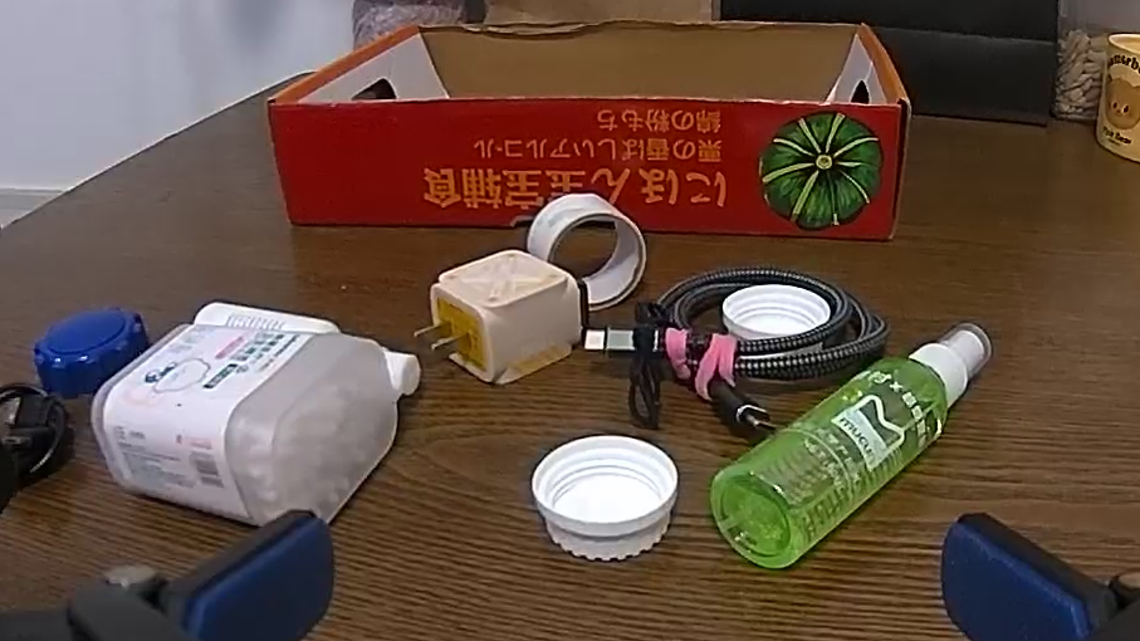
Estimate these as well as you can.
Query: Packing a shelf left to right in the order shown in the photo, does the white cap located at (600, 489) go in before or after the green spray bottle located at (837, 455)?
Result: before
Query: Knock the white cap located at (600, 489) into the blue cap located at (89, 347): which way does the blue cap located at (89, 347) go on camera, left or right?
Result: left
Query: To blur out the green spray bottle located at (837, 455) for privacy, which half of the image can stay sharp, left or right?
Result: left
